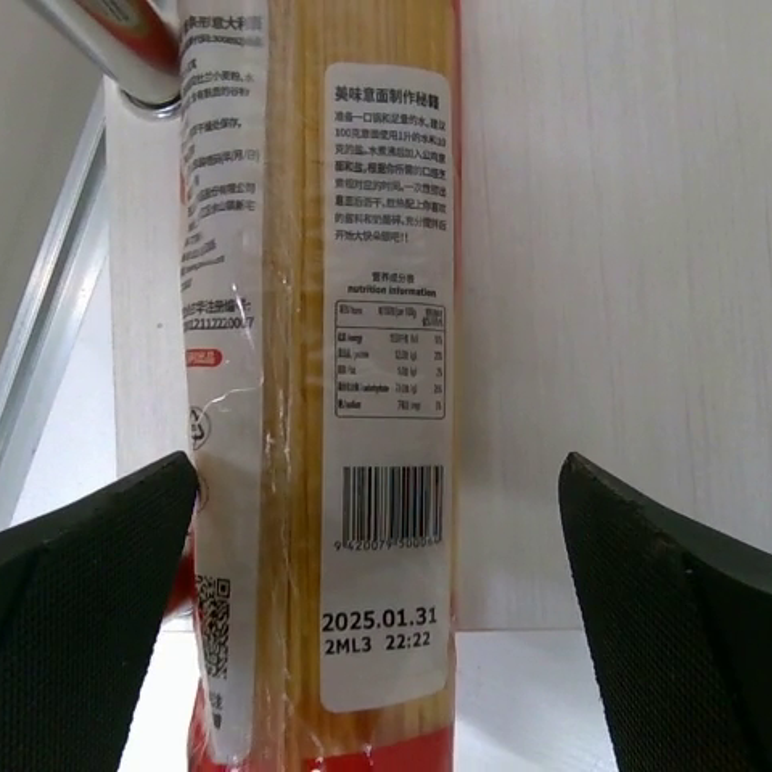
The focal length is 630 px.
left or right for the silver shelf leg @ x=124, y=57 Left
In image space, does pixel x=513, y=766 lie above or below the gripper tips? Below
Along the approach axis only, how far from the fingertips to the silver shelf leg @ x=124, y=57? Approx. 4.0 in
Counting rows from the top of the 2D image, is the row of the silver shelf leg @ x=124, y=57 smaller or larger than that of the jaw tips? Smaller
